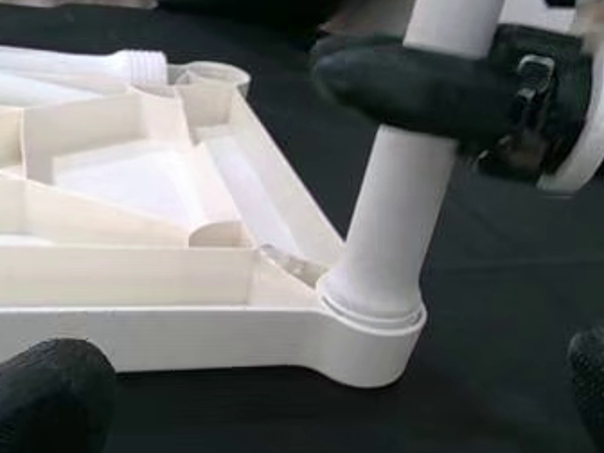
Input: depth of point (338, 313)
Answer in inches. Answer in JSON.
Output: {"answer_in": 12.3}
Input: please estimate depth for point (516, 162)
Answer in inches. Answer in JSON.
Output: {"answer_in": 10.7}
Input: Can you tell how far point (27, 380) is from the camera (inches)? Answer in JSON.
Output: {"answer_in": 3.2}
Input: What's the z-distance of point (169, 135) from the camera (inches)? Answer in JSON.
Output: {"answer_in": 20.0}
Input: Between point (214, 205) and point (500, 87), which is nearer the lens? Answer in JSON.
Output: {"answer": "point (500, 87)"}
